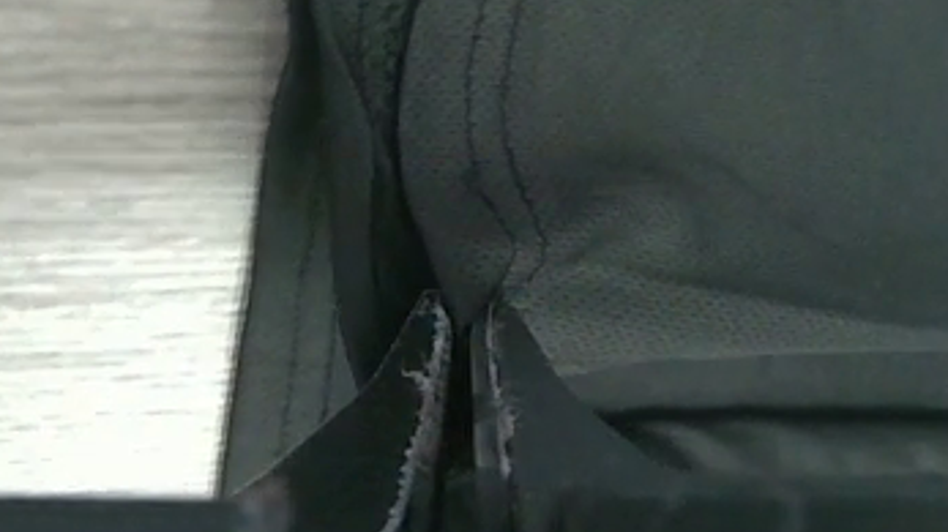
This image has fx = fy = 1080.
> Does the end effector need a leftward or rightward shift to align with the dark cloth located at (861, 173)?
Right
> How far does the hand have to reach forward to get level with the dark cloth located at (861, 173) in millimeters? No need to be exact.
Roughly 53 mm
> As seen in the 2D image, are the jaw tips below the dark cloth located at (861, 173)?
Yes
